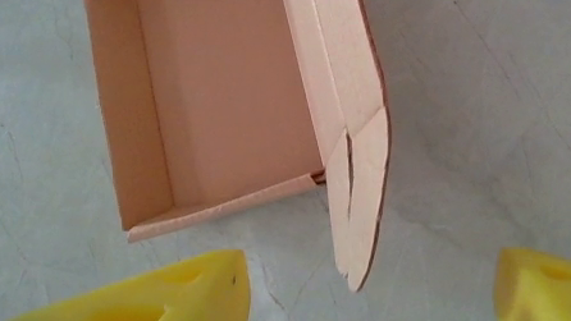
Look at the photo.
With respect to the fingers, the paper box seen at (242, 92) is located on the left.
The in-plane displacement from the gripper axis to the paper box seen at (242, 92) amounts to 0.068 metres left and 0.052 metres down.
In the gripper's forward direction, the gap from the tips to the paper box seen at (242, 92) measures 0.179 metres.
